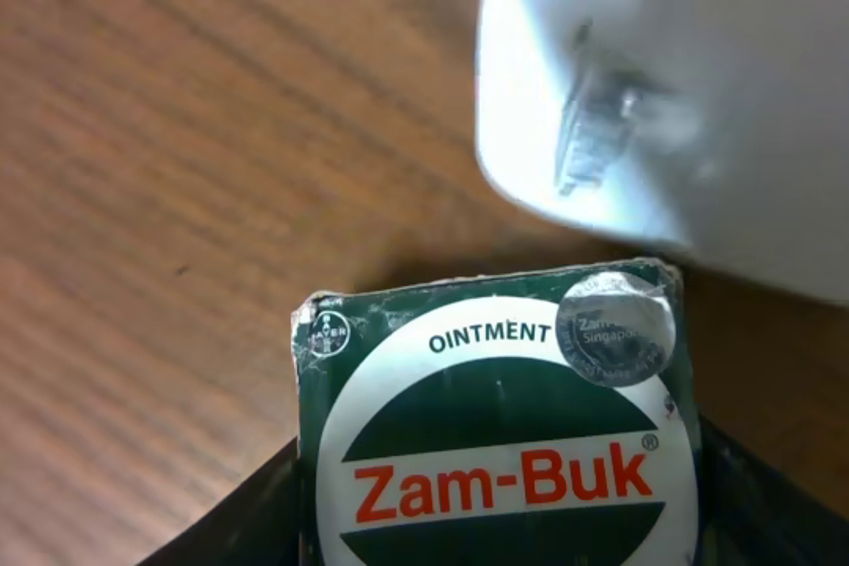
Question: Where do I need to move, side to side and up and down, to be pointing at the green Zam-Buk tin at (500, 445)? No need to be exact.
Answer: 0 centimeters to the right, 2 centimeters up.

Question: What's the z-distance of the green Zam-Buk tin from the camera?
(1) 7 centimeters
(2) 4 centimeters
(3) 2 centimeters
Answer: (1)

